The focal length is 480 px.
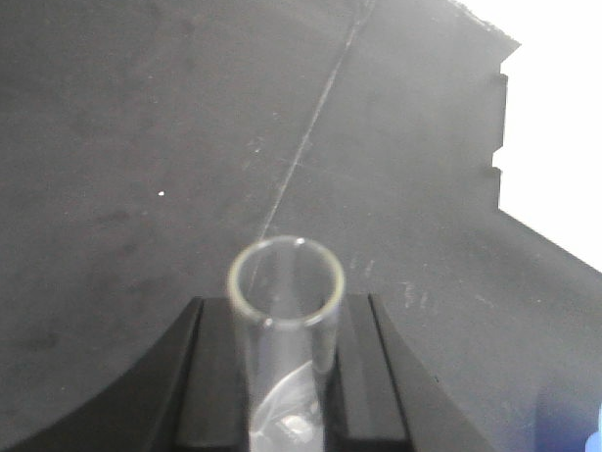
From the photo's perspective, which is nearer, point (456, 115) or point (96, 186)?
point (96, 186)

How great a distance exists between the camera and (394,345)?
0.302 feet

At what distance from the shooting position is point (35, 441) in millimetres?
62

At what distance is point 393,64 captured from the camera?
42.1cm

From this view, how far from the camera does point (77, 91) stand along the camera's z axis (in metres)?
0.271

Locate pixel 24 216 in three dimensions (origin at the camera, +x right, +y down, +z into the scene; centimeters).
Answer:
(-13.1, -0.5, 22.7)

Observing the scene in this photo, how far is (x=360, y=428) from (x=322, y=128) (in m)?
0.289

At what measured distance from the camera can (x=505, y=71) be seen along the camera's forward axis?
0.474m

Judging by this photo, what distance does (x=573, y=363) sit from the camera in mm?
336

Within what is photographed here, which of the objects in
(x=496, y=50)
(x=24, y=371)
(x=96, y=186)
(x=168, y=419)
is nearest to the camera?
(x=168, y=419)

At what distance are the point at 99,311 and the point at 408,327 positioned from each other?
0.174 meters

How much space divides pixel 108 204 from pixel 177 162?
1.93 inches

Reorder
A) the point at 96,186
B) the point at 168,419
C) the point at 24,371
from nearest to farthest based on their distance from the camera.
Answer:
the point at 168,419 < the point at 24,371 < the point at 96,186

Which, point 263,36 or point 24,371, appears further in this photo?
point 263,36

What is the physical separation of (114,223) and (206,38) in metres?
0.163

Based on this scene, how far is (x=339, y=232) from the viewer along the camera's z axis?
0.306m

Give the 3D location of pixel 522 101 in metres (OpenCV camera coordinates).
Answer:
(0.188, -0.106, 0.418)

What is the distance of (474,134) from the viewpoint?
41.9cm

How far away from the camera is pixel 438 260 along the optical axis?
331mm

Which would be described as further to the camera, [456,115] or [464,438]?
[456,115]

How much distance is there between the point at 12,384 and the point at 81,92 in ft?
0.524

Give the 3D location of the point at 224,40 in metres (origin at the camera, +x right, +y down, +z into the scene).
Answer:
(-0.055, -0.133, 0.344)
